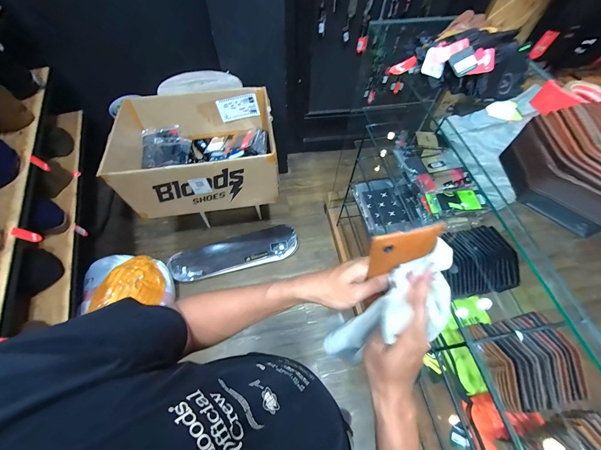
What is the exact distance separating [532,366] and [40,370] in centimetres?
97.5

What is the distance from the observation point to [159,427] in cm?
21.5

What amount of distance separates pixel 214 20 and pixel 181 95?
35.1cm

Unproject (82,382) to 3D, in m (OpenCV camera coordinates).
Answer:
(-0.182, 0.131, 0.213)

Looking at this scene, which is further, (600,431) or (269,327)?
(269,327)

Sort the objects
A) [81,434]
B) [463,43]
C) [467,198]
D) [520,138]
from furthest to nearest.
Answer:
1. [467,198]
2. [463,43]
3. [520,138]
4. [81,434]

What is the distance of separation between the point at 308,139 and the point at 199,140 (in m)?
0.763

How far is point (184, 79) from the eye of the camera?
1186mm

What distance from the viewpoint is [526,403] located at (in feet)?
2.065

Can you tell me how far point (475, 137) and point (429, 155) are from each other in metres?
0.965

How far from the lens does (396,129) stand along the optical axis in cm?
113.2

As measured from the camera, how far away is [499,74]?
0.599m

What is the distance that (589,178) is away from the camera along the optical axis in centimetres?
40.8

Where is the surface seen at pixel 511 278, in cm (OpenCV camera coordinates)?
(63.7, 16.1, 77.0)

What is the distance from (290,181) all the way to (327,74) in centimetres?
70.1

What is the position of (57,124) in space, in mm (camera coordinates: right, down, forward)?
(-1164, -482, 1221)

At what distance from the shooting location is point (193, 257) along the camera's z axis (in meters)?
1.572

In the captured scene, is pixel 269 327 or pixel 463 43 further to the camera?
pixel 269 327

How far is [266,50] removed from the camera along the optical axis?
123.9 cm

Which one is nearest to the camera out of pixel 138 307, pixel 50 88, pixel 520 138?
pixel 138 307

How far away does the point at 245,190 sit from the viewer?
1.190 meters

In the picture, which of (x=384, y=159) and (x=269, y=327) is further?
(x=269, y=327)

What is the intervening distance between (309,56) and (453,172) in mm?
1000
